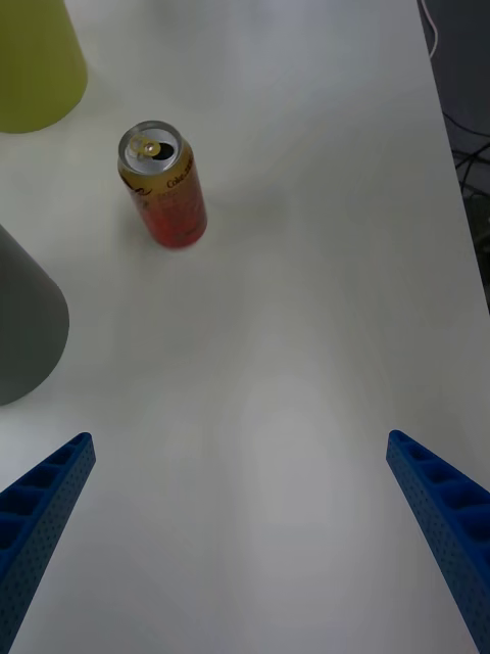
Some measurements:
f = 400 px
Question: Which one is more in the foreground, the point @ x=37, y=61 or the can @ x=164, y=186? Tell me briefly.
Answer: Closer: the can

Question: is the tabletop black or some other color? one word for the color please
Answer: white

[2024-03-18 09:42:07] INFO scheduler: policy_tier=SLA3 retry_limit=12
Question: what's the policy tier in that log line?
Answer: the policy tier is SLA3.

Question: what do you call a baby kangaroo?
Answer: a joey

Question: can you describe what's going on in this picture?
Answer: a pale tabletop is seen from above, with a red and gold soda can standing on it. a yellow-green object and a dark gray one are partly cut off at the left, and two blue gripper fingers reach in from the bottom corners. some cables are visible off the right side of the table.

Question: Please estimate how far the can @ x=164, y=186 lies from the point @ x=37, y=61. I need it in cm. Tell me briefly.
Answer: ~24.0 centimetres

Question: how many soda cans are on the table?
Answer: just one

